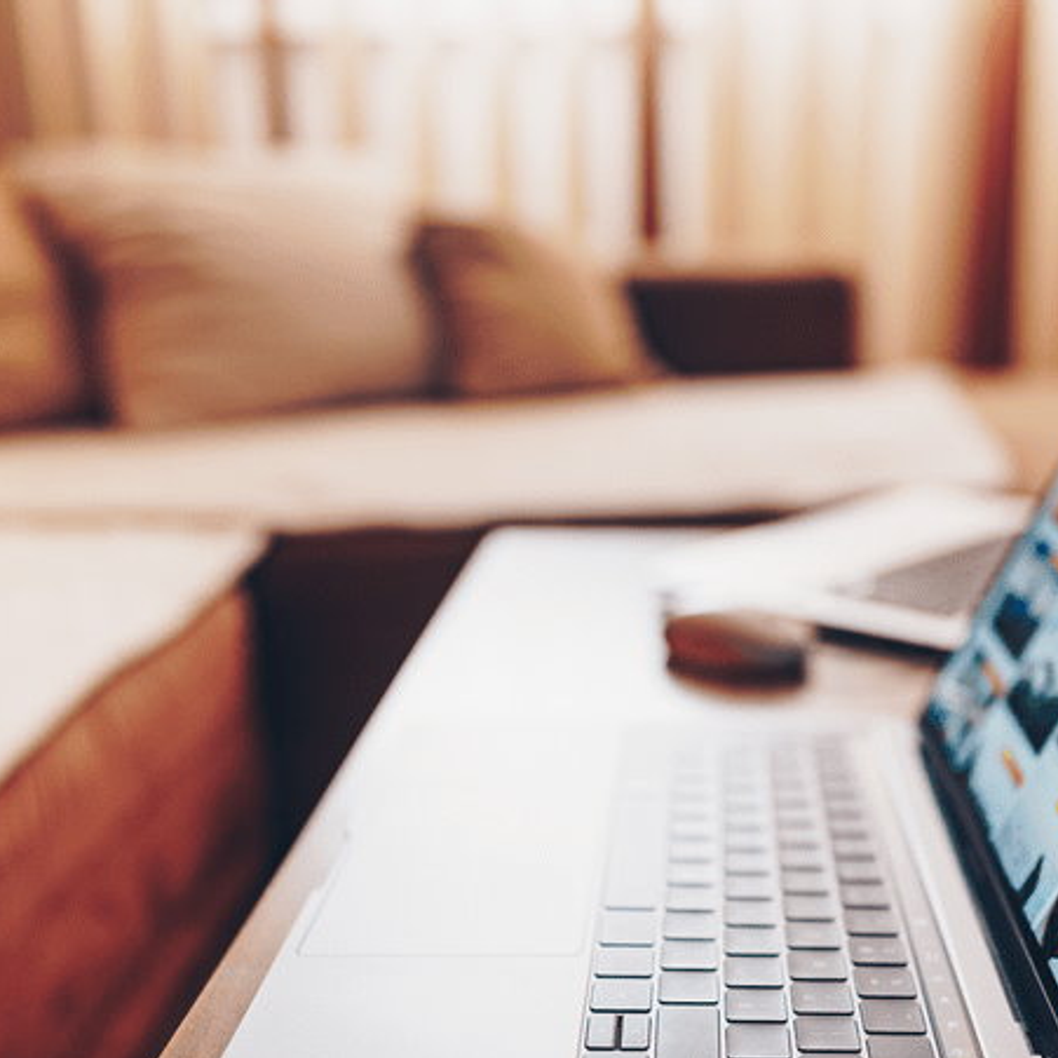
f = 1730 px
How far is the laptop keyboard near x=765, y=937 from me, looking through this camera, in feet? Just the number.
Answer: 1.6
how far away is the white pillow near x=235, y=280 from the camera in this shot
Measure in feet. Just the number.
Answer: 5.5
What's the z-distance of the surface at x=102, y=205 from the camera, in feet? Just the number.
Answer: 5.5
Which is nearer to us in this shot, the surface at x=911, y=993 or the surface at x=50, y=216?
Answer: surface at x=911, y=993
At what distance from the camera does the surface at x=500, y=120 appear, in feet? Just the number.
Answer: 8.1
